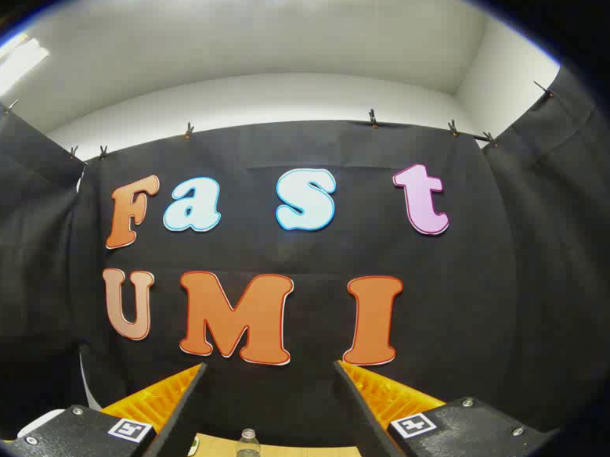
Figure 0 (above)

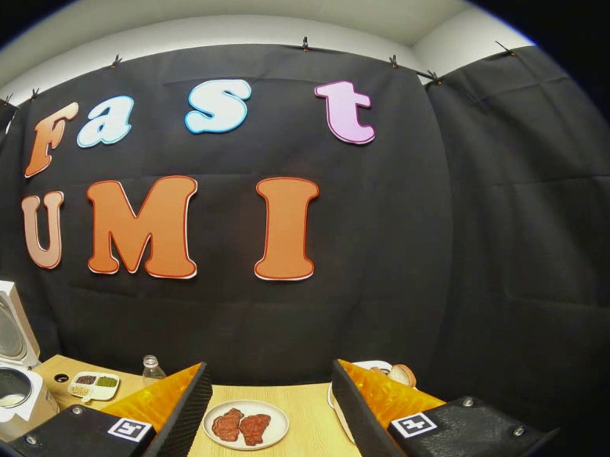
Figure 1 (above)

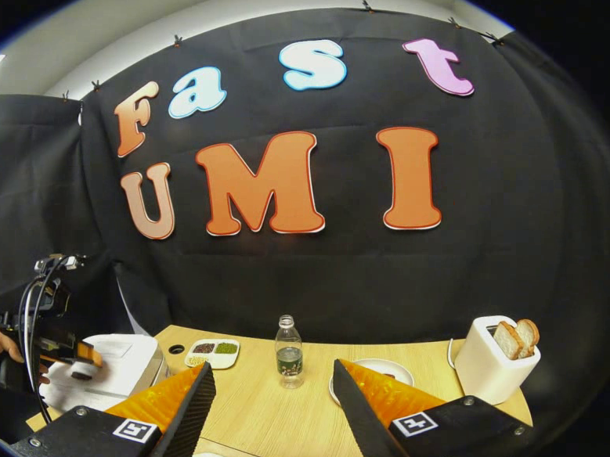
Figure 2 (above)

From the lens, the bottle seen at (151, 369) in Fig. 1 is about 0.370 m away.
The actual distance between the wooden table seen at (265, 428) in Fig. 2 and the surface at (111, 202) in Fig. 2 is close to 1.060 m.
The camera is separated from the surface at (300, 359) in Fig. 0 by 0.652 m.
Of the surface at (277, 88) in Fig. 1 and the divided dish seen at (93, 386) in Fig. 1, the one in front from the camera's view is the divided dish seen at (93, 386) in Fig. 1.
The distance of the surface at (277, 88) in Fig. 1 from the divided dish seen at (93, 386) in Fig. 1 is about 1.221 m.
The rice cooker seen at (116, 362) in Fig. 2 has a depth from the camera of 0.357 m.
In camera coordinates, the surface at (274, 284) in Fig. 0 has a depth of 0.722 m.
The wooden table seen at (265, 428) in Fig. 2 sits 0.358 m from the camera.
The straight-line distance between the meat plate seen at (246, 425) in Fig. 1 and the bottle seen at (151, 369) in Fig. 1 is 0.268 m.
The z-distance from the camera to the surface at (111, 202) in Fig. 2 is 0.815 m.
